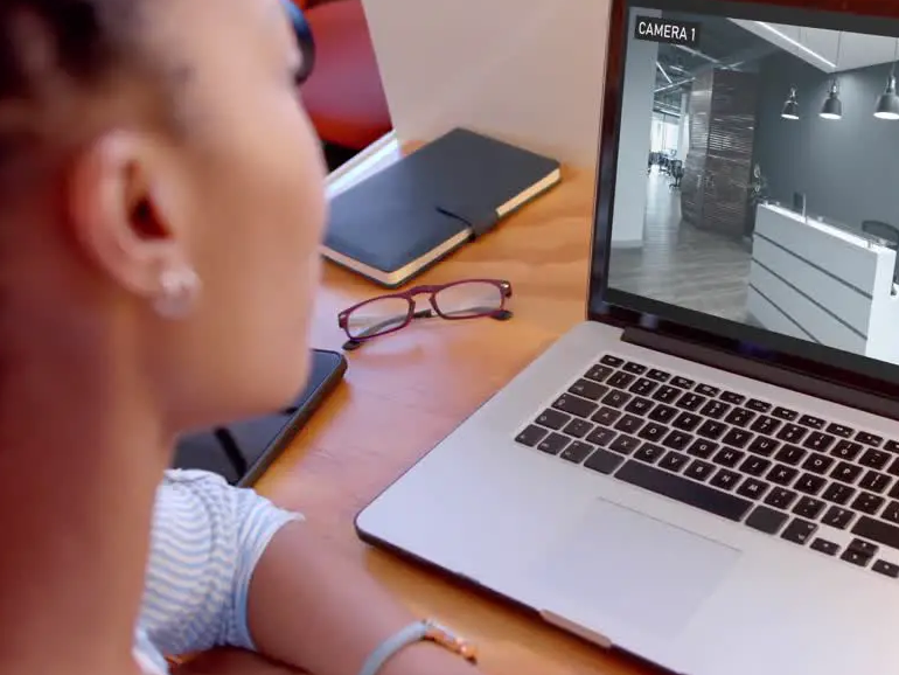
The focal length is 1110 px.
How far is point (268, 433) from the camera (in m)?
0.735
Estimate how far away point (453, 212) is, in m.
1.019
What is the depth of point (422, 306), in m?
0.904
